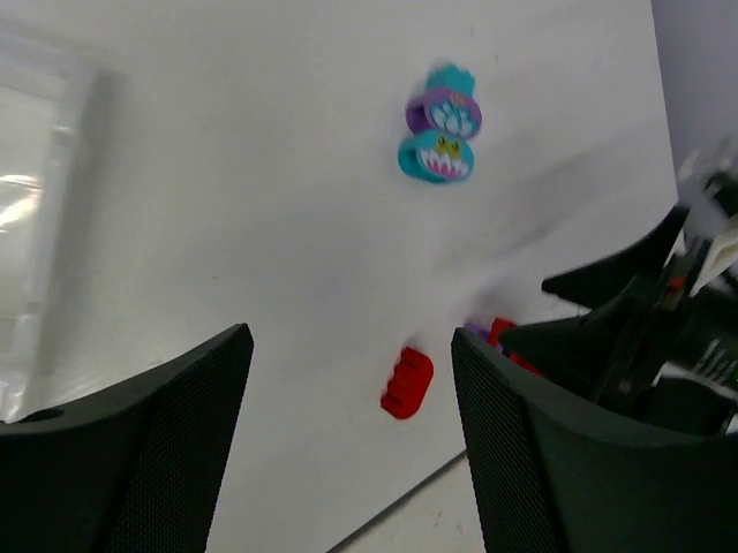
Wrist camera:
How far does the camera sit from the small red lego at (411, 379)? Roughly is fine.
39 centimeters
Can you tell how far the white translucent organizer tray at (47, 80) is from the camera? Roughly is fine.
27 centimeters
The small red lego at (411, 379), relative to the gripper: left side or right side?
right
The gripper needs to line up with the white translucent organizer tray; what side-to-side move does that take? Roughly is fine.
19 centimeters to the left
